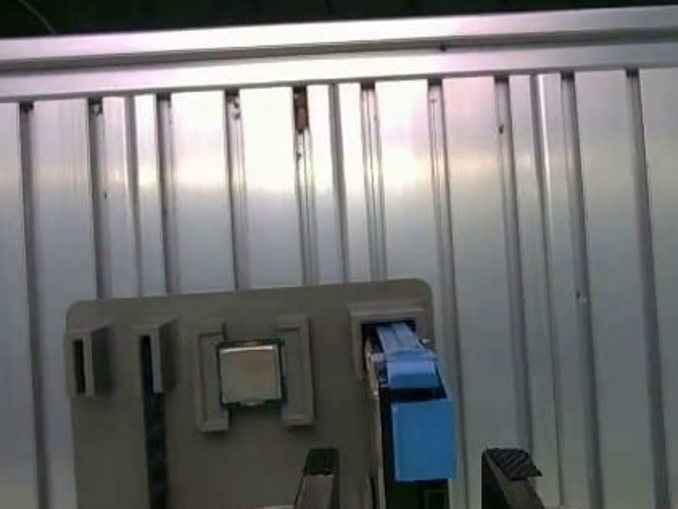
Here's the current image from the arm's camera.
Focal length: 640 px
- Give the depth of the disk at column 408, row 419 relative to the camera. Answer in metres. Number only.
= 0.213
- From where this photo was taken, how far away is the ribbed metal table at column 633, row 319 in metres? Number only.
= 0.371
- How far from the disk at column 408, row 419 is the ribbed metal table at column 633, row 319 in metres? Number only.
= 0.220
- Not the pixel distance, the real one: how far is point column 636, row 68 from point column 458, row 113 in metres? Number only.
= 0.112
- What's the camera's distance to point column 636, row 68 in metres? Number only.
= 0.369
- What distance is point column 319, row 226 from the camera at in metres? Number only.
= 0.373
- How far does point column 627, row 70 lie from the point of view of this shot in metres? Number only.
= 0.372
